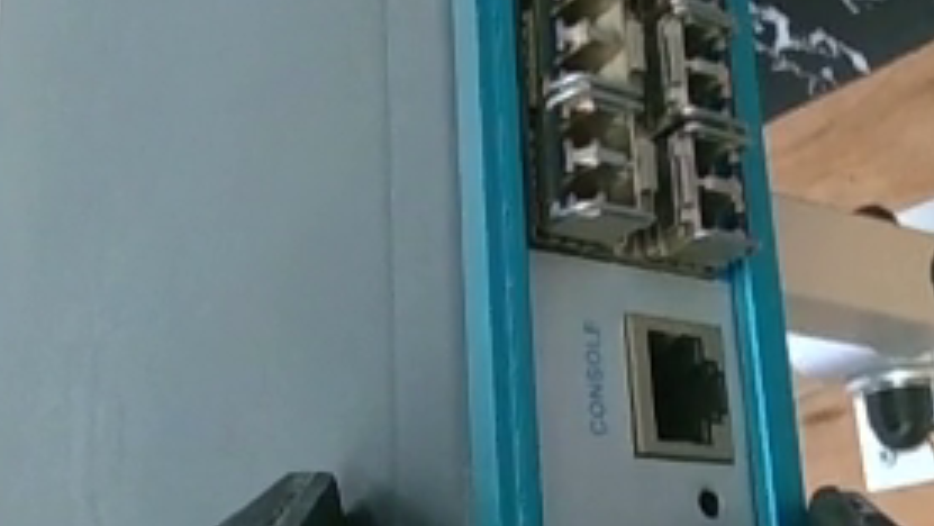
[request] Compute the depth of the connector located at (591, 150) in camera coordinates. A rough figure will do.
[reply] 5 inches
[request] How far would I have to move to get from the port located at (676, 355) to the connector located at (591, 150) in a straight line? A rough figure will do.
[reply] 1 inch
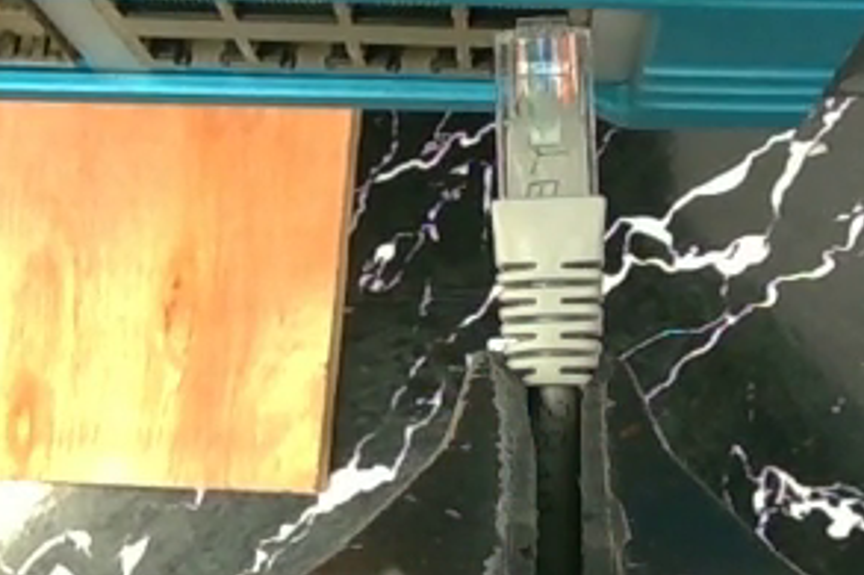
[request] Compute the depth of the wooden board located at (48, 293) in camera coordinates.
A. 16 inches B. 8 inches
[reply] A.
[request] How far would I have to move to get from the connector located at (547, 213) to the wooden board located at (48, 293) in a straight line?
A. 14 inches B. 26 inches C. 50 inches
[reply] A.
